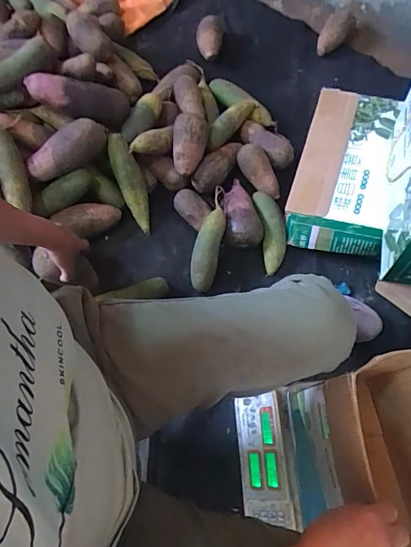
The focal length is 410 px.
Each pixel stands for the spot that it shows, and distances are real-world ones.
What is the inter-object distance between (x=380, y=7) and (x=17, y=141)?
968 millimetres

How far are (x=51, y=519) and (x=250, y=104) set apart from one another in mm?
920

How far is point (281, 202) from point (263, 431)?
49.9 cm

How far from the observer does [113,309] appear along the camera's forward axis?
1.614ft

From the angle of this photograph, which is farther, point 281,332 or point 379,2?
point 379,2

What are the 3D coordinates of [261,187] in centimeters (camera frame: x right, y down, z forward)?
(12.9, -20.0, 94.5)

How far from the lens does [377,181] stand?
0.872 meters

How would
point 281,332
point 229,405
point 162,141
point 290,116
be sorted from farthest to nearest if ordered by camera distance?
point 290,116 → point 162,141 → point 229,405 → point 281,332

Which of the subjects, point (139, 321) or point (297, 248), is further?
point (297, 248)

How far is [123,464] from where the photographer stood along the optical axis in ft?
1.313

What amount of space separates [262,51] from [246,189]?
1.349 ft

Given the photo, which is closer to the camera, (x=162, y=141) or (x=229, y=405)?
(x=229, y=405)

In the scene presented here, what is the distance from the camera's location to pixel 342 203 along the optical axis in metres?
0.879

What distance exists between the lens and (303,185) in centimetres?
90.1

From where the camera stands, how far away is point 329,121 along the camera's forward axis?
916 millimetres

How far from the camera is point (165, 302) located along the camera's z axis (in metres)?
0.491

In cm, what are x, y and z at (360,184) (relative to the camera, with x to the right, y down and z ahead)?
(33.8, -19.4, 89.0)

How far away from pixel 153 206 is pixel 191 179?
102mm

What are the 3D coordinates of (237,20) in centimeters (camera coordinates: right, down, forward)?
(8.6, -67.9, 109.5)

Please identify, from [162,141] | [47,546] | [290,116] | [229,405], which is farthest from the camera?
[290,116]

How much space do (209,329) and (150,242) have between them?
497mm

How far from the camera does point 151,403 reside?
0.471 metres

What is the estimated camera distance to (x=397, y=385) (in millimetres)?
655
